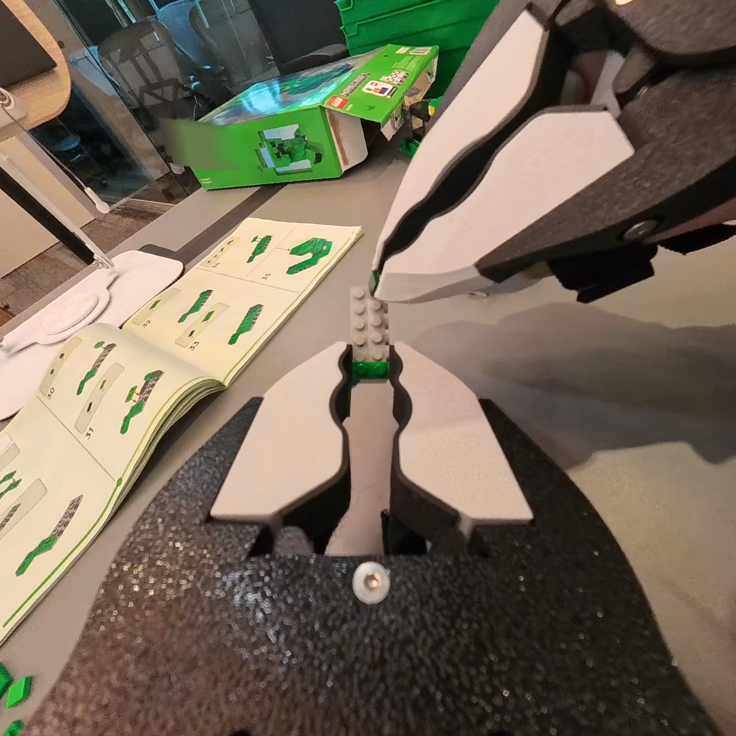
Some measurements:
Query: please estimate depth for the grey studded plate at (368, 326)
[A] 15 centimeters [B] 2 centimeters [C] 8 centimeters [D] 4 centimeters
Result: [A]
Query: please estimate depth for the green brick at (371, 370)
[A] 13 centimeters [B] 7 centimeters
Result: [A]
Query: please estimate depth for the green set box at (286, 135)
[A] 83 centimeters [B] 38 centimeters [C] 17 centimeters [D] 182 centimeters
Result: [B]
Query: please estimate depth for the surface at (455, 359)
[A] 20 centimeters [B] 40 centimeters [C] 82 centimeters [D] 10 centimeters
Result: [A]
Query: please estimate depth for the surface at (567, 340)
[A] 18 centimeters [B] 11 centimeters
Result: [A]
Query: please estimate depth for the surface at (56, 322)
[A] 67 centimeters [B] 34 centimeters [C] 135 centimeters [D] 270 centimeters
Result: [B]
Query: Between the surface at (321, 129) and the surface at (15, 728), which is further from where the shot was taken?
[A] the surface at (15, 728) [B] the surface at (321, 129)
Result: [B]
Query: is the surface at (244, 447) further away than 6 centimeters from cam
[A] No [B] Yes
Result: [B]
